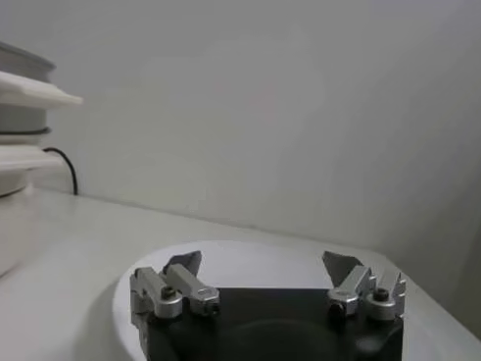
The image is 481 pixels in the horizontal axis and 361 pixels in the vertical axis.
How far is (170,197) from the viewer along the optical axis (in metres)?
0.649

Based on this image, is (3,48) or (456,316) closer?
(3,48)

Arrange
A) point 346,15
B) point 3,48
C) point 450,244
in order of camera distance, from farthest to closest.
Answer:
point 450,244
point 346,15
point 3,48

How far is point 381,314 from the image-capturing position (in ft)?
0.465

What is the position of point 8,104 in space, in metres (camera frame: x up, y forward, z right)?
(0.066, 0.284, -0.203)

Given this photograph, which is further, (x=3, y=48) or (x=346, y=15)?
(x=346, y=15)

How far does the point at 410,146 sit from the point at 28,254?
66.3cm

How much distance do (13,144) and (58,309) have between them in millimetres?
157

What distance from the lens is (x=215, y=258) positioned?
16.91 inches

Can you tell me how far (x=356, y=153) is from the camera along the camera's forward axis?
0.634 metres

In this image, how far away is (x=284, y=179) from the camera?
2.106 feet

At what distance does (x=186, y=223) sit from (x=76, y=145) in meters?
0.266

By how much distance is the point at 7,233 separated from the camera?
318mm

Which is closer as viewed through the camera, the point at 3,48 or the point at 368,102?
the point at 3,48

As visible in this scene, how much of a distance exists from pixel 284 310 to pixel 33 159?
0.262 m

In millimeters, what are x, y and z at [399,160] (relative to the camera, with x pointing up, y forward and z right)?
(41, 638, 321)

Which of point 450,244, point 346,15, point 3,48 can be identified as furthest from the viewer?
point 450,244

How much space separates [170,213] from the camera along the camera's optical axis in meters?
0.655

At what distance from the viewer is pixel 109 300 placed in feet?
1.080

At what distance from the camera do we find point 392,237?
2.197ft

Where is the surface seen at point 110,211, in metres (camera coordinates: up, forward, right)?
(-0.058, 0.602, -0.240)

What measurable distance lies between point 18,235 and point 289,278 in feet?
1.069

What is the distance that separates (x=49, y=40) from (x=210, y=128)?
0.344m
